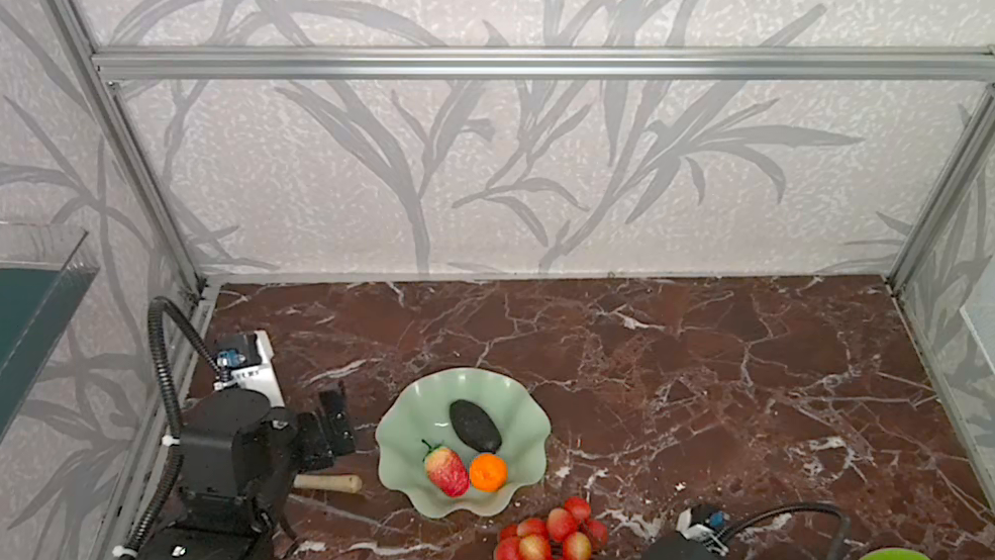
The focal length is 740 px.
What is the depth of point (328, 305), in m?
1.208
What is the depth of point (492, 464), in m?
0.974
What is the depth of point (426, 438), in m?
1.007
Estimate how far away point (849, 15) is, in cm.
94.6
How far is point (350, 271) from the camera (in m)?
1.271
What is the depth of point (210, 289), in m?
1.257
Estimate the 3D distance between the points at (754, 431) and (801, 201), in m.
0.386
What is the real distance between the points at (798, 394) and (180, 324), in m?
0.852
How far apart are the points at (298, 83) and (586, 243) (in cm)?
50.5
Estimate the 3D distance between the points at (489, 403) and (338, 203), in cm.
40.6
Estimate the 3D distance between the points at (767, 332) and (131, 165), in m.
0.979
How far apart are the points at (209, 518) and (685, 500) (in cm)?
62.3
